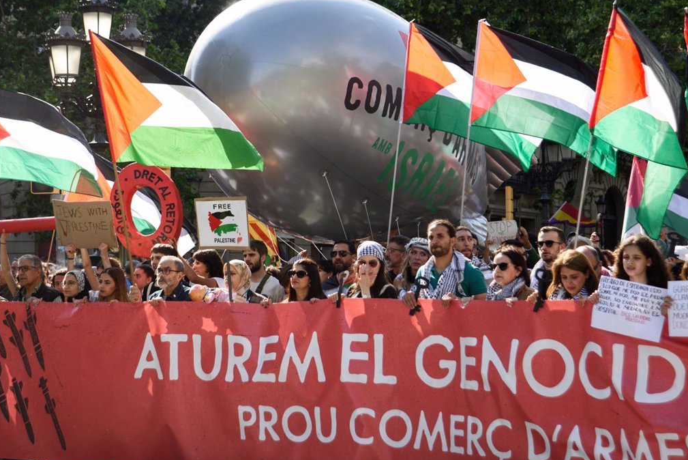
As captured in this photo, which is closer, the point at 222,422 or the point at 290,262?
the point at 222,422

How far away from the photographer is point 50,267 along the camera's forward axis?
40.2 feet

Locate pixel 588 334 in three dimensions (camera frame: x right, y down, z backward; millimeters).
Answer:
(1346, 575, -6098)

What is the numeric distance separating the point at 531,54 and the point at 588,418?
12.8ft

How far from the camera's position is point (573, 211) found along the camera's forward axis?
805 inches

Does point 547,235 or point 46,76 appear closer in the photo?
point 547,235

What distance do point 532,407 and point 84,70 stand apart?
1833cm

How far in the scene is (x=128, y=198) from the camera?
1018 cm

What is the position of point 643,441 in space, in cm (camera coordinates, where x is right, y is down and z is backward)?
(158, 111, -587)

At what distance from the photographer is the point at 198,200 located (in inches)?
335

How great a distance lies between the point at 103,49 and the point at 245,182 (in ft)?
8.46

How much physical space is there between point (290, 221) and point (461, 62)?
2361 millimetres

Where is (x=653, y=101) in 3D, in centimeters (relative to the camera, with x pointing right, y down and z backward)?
(232, -96, -830)

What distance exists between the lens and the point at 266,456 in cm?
697

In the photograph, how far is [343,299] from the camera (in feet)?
22.6

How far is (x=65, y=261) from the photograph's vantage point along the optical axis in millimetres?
12437

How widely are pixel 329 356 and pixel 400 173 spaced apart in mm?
4029

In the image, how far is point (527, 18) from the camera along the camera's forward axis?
1089 inches

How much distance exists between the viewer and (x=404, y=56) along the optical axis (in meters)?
10.4

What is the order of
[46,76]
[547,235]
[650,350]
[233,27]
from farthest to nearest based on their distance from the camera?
[46,76] → [233,27] → [547,235] → [650,350]

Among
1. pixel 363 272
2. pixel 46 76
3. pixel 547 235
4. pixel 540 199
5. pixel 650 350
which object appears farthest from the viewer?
pixel 540 199

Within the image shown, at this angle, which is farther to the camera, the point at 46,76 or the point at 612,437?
the point at 46,76

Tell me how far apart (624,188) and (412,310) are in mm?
35416
